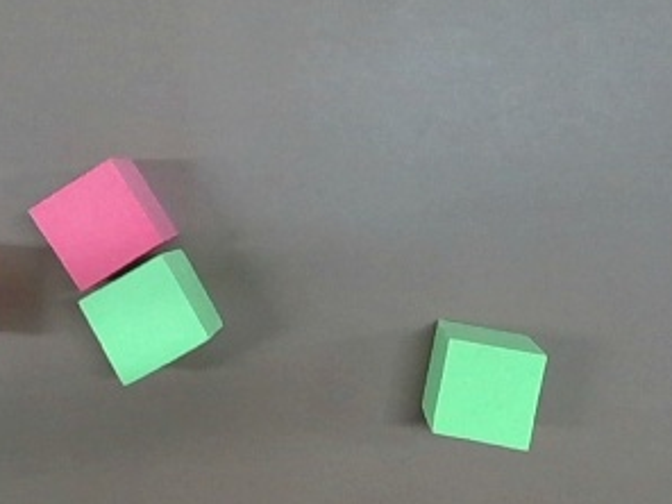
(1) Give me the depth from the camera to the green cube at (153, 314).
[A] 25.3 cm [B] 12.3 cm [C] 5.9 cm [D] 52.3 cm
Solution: D
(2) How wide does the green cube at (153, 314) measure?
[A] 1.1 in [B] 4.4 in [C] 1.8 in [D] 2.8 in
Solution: D
